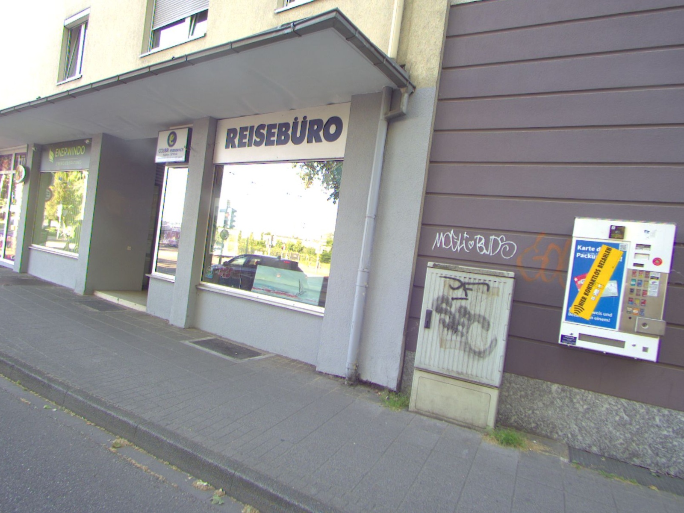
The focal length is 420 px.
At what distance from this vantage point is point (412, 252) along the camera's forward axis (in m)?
4.34

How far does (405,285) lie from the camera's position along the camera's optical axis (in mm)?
4351

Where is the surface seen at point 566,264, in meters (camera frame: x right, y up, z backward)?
(1.98, -0.07, -3.83)

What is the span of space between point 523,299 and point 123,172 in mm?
8108

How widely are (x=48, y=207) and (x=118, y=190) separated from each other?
3.58 m

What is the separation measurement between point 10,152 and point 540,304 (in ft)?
45.4

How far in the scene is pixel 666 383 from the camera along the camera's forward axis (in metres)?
3.46

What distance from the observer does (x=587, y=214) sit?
379 cm

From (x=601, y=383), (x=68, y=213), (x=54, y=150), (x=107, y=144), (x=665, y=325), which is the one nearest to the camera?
(x=665, y=325)

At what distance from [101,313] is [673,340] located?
749 centimetres

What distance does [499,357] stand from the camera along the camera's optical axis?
3.69m

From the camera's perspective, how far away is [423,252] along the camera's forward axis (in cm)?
437

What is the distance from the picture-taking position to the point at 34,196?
10.3m

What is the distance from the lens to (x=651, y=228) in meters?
3.37

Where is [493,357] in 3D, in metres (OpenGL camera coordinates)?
(1.32, -0.85, -3.71)

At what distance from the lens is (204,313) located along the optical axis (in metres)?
6.35

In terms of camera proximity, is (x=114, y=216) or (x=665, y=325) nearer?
(x=665, y=325)

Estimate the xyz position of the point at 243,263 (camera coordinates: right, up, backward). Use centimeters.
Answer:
(-209, -15, -886)

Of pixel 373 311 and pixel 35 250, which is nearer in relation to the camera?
pixel 373 311

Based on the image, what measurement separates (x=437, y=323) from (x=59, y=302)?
6.93 metres

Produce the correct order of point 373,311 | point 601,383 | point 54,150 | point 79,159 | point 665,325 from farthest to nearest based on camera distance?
1. point 54,150
2. point 79,159
3. point 373,311
4. point 601,383
5. point 665,325

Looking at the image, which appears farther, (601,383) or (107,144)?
(107,144)

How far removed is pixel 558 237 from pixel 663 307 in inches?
36.9
